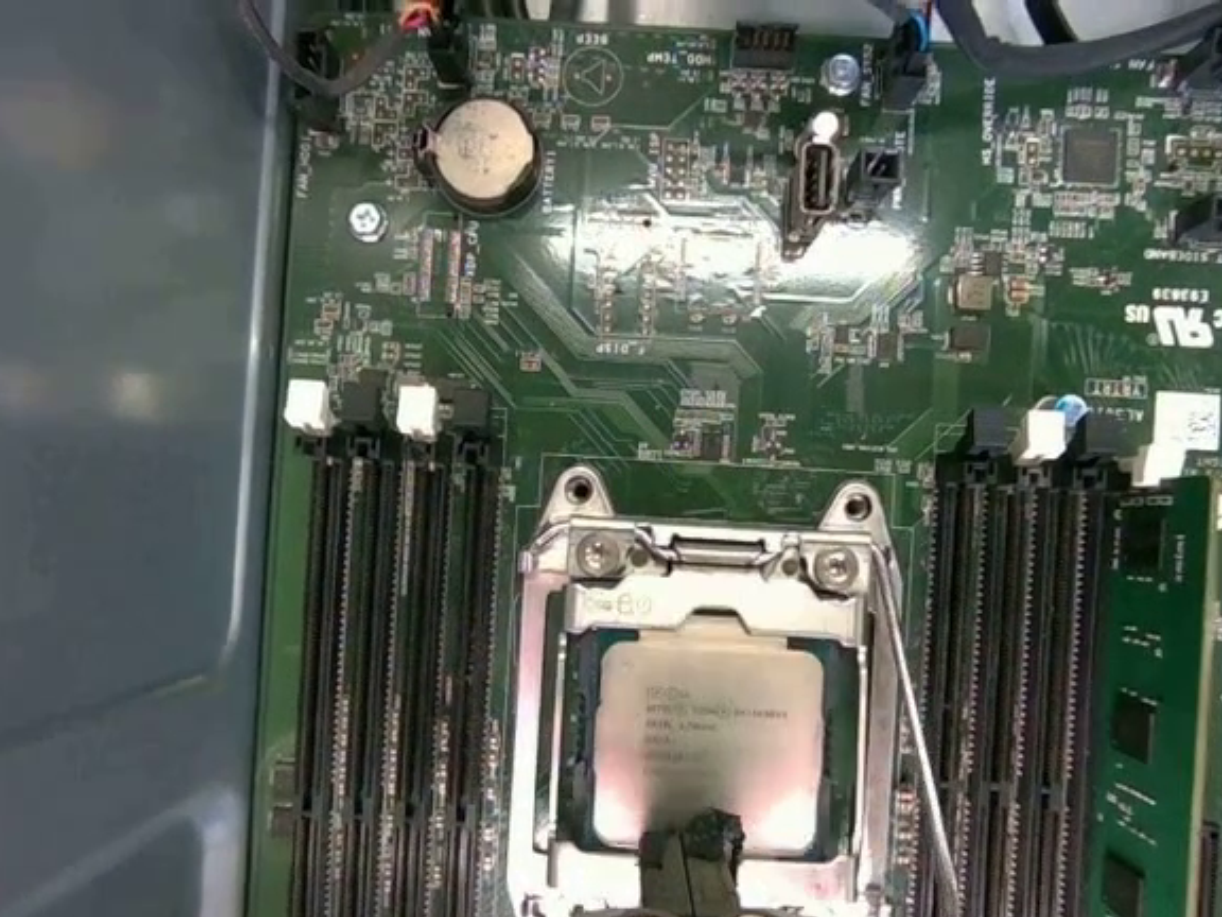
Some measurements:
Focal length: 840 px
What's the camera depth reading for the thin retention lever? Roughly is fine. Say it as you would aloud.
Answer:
seventeen centimetres
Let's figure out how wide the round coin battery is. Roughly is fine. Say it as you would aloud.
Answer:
two centimetres
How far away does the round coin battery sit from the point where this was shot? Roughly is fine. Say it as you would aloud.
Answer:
seventeen centimetres
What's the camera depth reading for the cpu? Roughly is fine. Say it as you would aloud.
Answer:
sixteen centimetres
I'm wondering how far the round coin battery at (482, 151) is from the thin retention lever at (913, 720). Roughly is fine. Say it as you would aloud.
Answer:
fourteen centimetres
